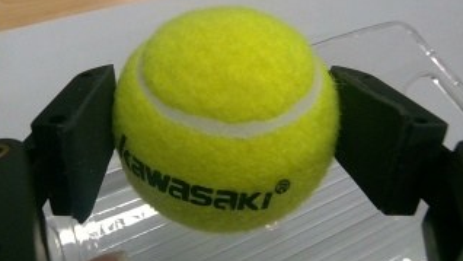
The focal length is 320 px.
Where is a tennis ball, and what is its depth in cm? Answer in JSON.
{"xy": [224, 107], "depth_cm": 8.1}
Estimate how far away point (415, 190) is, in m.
0.080
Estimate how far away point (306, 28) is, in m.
0.305
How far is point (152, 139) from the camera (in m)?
0.086
